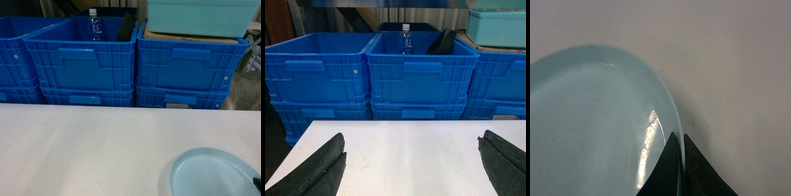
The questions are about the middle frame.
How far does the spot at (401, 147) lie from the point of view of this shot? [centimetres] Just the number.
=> 43.7
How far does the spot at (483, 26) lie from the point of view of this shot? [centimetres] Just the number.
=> 53.3
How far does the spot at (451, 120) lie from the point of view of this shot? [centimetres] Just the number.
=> 55.9
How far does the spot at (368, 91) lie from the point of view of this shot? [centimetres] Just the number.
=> 53.6
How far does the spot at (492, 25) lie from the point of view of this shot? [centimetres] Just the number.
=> 52.4
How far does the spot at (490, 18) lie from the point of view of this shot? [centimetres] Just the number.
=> 51.7
